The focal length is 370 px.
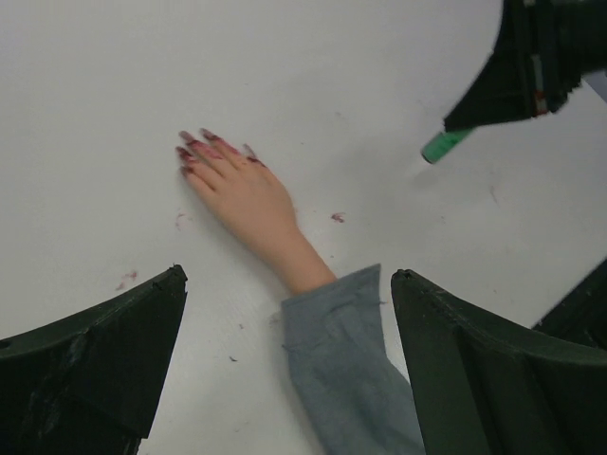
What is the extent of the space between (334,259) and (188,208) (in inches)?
6.74

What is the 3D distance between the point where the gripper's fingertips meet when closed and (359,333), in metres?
0.219

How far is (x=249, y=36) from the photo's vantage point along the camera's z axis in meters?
0.525

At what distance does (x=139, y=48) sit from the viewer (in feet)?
1.558

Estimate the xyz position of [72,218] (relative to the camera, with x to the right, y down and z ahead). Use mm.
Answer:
(-238, -14, 375)

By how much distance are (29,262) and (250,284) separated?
0.694 ft

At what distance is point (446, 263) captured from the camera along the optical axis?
45.0 centimetres

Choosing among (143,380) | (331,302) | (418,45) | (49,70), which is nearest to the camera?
(143,380)

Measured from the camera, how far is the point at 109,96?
0.439 metres

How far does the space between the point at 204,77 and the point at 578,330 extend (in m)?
0.570

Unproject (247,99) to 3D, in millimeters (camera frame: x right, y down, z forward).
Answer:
(-76, -173, 480)

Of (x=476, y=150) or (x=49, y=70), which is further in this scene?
(x=476, y=150)

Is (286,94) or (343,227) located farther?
(286,94)

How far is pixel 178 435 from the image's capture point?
32.4 centimetres

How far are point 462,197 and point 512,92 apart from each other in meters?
0.195

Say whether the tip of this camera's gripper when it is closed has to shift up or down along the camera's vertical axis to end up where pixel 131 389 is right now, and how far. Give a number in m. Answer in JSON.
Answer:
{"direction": "down", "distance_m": 0.026}

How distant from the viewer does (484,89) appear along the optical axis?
333 millimetres

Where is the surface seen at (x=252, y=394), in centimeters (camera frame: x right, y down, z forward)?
(-5.0, 15.4, 34.9)

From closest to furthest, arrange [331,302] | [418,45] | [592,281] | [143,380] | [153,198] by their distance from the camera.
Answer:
[143,380] < [331,302] < [153,198] < [592,281] < [418,45]

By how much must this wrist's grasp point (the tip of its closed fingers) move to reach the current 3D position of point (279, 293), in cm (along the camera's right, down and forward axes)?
(-2.2, 4.6, 24.2)

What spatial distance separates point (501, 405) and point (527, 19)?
319mm

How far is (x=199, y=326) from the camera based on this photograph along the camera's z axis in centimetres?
36.2

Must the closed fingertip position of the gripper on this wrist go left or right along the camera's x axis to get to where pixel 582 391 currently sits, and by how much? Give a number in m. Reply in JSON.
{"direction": "right", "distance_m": 0.044}

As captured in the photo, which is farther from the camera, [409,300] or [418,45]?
[418,45]

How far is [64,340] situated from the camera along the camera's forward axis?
0.262 ft

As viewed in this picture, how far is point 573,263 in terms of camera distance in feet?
1.621

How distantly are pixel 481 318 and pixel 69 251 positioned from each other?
0.387 meters
